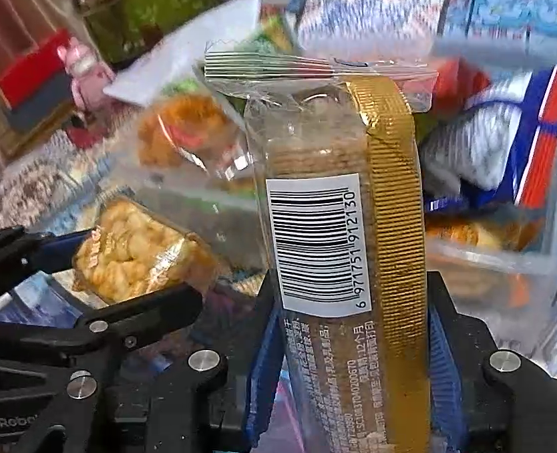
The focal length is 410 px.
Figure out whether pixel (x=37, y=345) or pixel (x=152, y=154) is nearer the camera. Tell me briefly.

Pretty sure it's pixel (x=37, y=345).

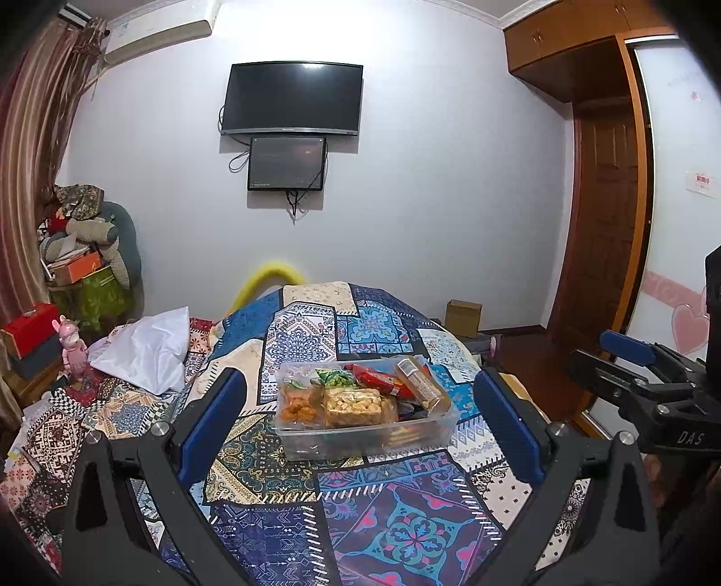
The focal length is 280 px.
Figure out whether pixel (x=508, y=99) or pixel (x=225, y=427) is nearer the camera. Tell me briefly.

Pretty sure it's pixel (x=225, y=427).

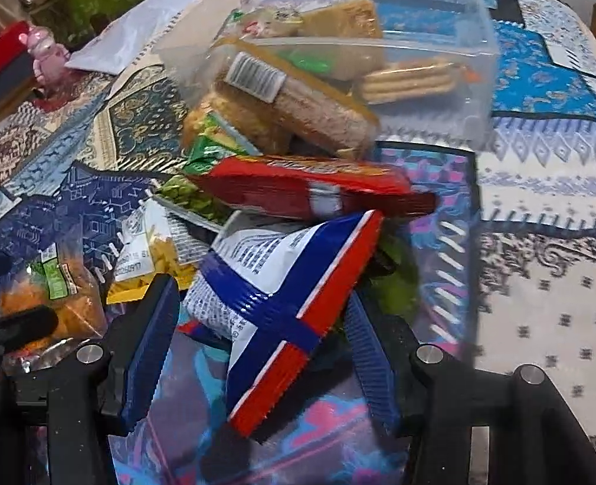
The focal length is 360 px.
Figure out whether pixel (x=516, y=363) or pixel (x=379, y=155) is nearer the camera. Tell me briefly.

Pretty sure it's pixel (x=516, y=363).

